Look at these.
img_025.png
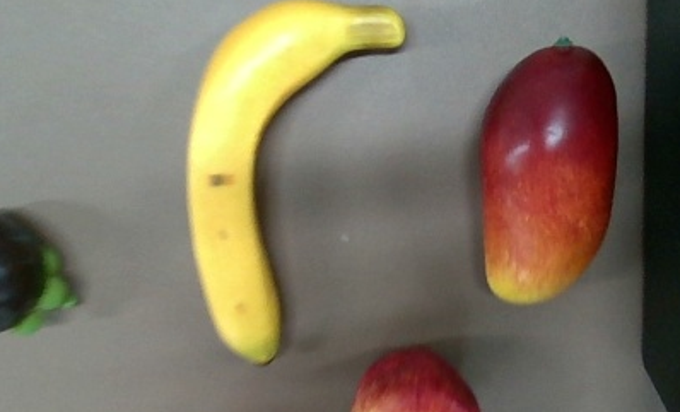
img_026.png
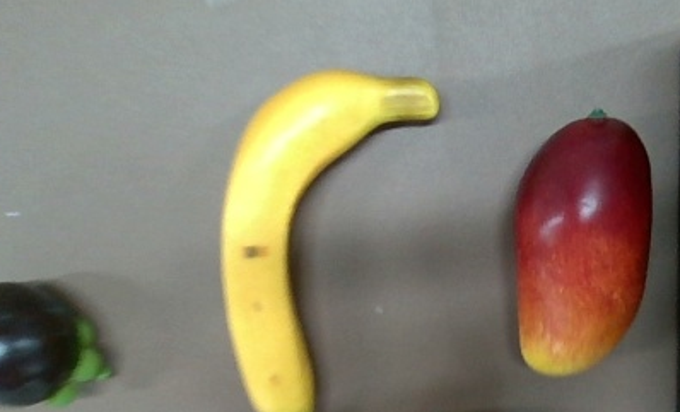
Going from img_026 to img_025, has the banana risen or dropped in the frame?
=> Risen
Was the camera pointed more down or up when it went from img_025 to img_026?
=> Up
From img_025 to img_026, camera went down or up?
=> Up
